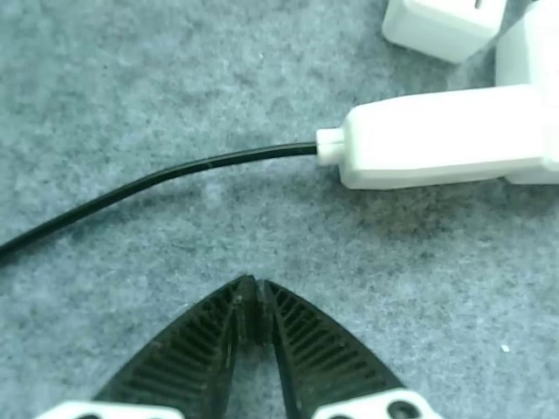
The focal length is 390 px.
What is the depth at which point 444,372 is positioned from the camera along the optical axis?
0.401 feet

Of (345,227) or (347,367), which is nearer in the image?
(347,367)

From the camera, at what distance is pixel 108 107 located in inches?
4.70

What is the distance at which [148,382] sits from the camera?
0.266 ft

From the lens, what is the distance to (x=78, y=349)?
0.116 metres

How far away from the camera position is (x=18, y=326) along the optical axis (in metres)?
0.115

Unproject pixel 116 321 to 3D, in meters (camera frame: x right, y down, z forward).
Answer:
(-0.051, 0.033, 0.117)

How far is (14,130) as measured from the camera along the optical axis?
0.384 ft

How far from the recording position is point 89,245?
11.7 cm

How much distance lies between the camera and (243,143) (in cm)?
12.2

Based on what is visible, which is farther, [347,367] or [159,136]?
[159,136]

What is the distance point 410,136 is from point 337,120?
0.031 m

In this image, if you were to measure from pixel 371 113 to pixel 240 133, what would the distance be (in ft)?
0.138

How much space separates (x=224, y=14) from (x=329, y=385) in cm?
11.0

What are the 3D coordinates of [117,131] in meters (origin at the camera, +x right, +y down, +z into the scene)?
(-0.052, -0.024, 0.119)

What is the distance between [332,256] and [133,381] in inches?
2.54
